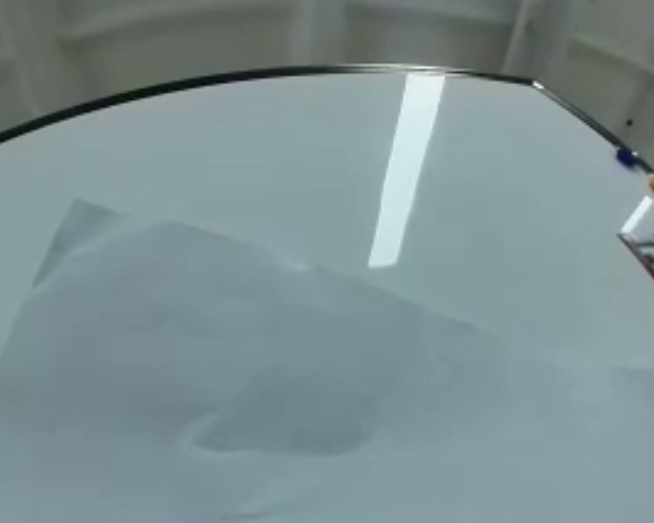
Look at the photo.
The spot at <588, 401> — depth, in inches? Approximately 5.2 inches.
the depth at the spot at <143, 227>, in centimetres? The camera is 19.4 centimetres from the spot at <143, 227>.
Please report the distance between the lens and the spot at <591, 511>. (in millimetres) Roughly 96 millimetres.
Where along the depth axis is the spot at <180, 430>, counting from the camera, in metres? The depth is 0.116 metres.
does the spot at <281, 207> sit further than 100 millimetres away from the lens Yes.
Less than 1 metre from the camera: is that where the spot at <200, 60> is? No.
